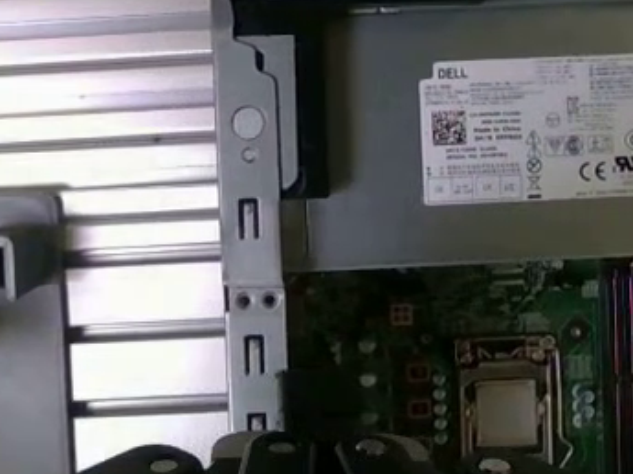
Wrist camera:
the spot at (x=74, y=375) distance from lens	37.5 cm.
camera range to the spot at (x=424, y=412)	37.1 cm.
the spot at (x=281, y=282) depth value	20.5 cm.
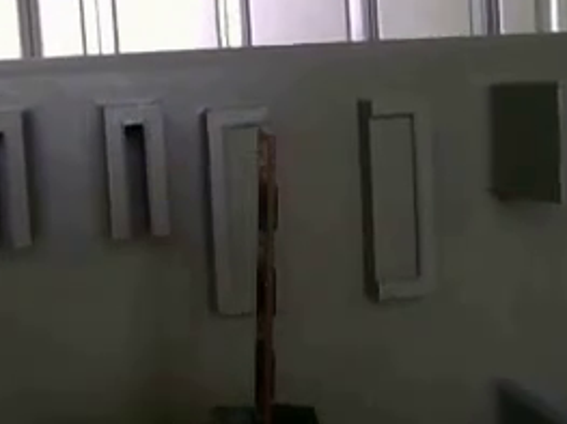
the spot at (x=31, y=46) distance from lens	23.5 cm.
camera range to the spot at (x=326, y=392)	26.1 cm.
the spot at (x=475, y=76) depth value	25.9 cm.
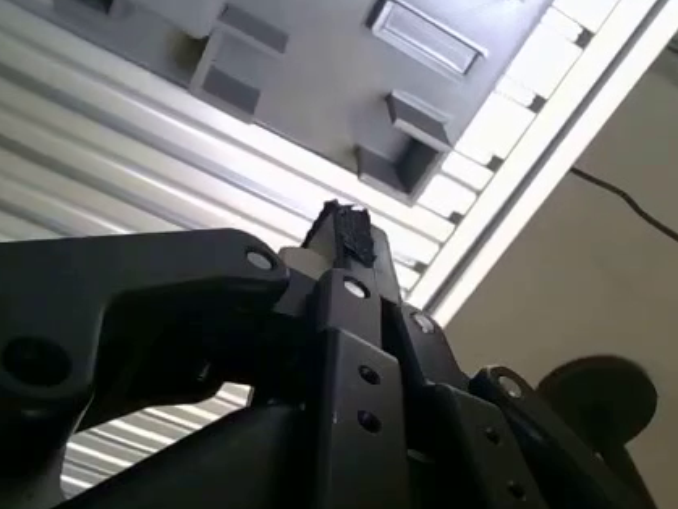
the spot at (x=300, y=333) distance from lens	10.8 cm.
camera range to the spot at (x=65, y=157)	36.0 cm.
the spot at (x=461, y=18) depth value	31.8 cm.
